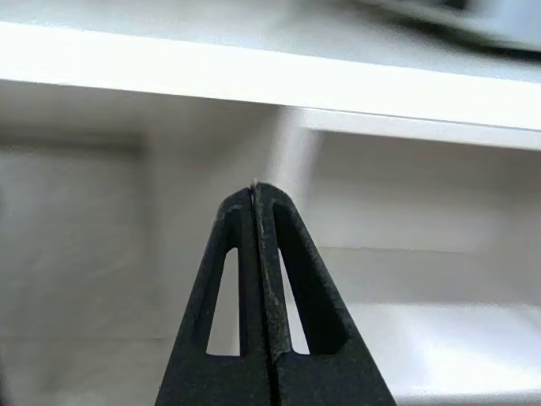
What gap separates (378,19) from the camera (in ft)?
2.39

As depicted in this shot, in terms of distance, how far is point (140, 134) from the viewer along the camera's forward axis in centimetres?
228.5

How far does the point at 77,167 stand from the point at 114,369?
107.7 centimetres

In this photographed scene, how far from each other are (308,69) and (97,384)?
3.268ft

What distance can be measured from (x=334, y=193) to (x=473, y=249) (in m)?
0.33

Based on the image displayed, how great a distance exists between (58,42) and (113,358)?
1.02 m

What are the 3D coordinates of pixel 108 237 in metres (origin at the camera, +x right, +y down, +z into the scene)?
(-0.541, 0.115, 1.649)

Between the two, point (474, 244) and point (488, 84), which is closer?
point (488, 84)

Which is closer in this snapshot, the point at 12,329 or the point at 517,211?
the point at 517,211

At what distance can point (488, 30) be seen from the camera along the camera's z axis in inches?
22.44

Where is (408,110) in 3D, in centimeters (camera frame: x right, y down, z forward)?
(11.6, -7.9, 45.2)

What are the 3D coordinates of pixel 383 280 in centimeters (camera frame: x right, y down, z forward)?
(18.9, 13.3, 88.9)

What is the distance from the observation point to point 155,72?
0.38 meters

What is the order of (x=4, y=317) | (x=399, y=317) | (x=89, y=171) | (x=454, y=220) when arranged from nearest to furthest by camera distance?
(x=399, y=317) → (x=454, y=220) → (x=4, y=317) → (x=89, y=171)

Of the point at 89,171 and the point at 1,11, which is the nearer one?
the point at 1,11

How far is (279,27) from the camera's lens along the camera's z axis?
51.7cm

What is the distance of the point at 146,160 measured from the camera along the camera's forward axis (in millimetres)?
2125

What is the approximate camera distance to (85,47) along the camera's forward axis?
355mm

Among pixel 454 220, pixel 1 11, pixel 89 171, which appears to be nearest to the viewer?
pixel 1 11

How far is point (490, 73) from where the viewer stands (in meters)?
0.49

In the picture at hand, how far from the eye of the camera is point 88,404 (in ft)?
3.56

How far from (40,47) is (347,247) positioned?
2.341ft

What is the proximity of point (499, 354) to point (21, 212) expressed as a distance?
1503mm
